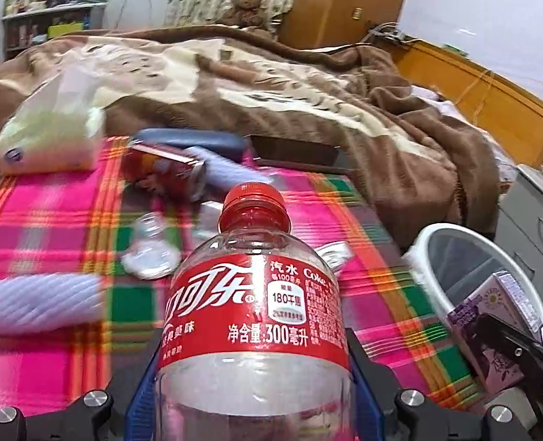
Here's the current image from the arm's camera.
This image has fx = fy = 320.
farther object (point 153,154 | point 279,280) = Point 153,154.
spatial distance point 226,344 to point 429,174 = 85.7 centimetres.
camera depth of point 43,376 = 15.5 centimetres.
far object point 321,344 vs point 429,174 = Point 429,174.
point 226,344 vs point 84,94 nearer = Point 226,344.
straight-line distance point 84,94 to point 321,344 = 37.9 centimetres.
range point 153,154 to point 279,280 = 25.7 centimetres.
